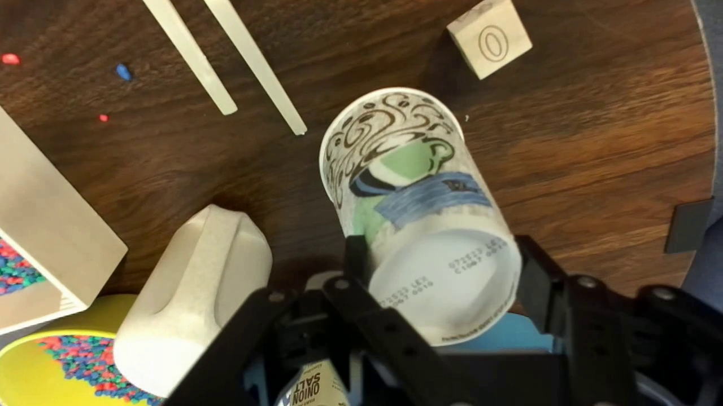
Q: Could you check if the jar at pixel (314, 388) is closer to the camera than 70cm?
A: Yep.
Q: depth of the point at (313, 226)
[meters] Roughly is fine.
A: 0.32m.
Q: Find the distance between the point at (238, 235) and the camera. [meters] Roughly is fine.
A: 0.29m.
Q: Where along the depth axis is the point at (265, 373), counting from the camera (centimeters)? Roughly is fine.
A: 10cm.
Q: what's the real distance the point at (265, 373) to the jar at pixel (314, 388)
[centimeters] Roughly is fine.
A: 27cm.
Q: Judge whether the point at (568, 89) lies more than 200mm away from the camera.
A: Yep.
